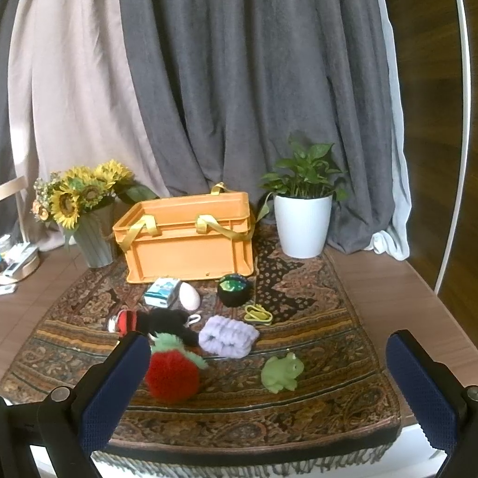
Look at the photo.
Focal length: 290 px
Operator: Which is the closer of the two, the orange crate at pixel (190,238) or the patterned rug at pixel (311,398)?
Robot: The patterned rug.
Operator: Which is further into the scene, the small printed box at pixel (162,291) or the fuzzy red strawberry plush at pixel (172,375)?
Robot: The small printed box.
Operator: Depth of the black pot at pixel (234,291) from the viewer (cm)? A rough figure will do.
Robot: 51 cm.
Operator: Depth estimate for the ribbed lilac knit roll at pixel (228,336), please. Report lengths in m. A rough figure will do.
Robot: 0.40 m.
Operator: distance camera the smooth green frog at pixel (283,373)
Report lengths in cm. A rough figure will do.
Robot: 36 cm.
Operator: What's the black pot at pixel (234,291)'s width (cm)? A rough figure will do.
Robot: 7 cm.
